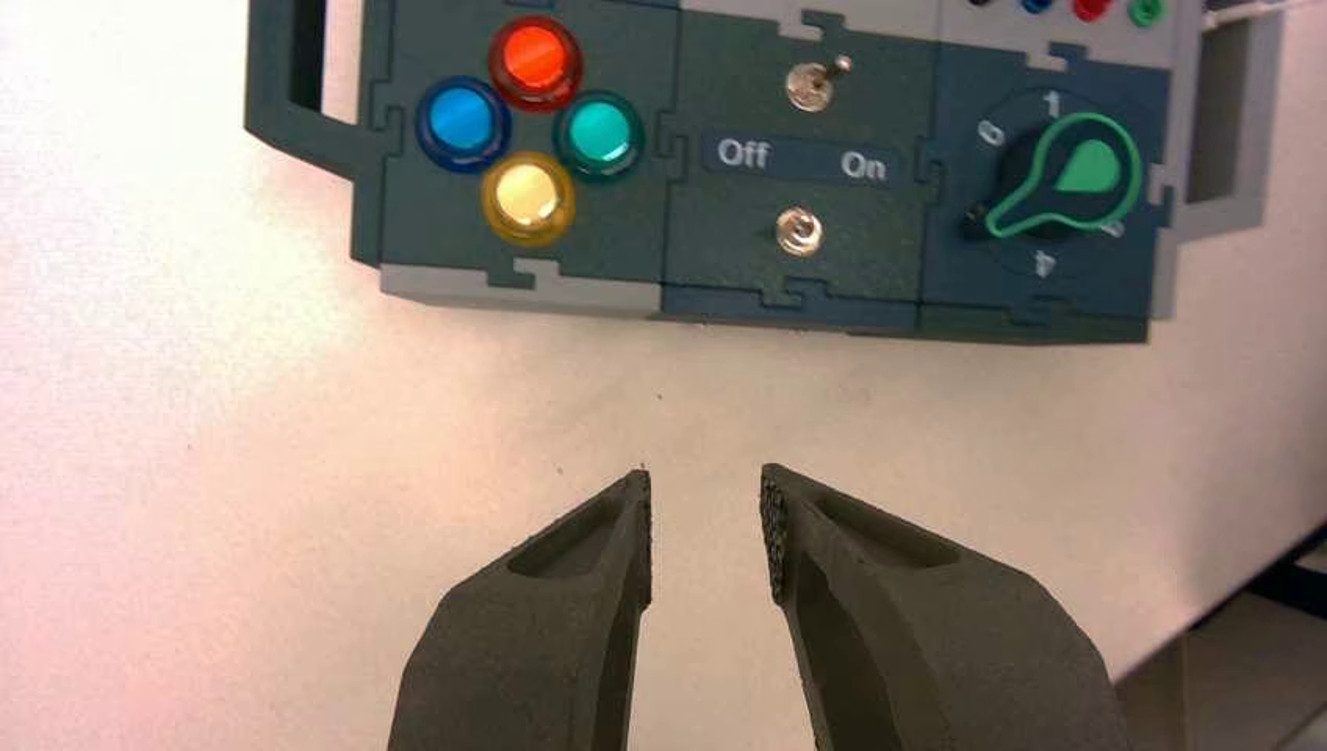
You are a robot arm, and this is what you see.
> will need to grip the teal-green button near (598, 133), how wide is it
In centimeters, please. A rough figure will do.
I'd estimate 3 cm.
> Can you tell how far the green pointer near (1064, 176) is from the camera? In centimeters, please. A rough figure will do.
Its depth is about 24 cm.
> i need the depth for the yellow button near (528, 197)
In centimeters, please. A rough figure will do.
Close to 23 cm.
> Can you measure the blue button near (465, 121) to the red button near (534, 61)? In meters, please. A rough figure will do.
Approximately 0.03 m.
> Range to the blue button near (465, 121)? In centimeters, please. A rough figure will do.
Approximately 23 cm.
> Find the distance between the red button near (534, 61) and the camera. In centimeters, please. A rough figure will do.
23 cm, roughly.
